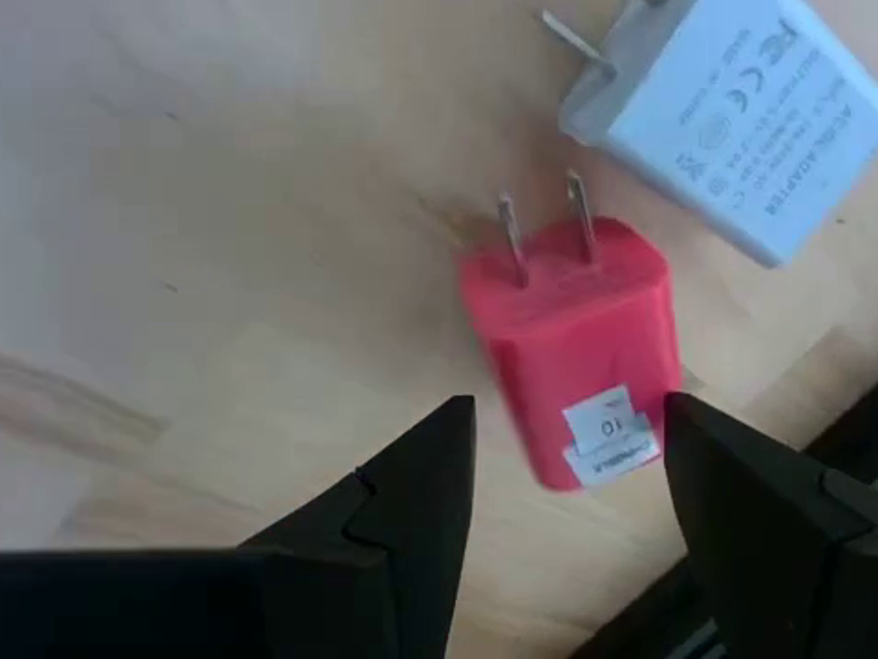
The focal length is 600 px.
1. If the white plug adapter near (732, 112) were pushed sideways until it fit snugly against the red two-prong plug adapter near (573, 339), which way would it travel in the photo, right or left?
Options: left | right
left
2. If something is placed just left of the white plug adapter near (732, 112) in the picture, is it on the side of the white plug adapter near (732, 112) that faces the red two-prong plug adapter near (573, 339)?
Options: yes | no
yes
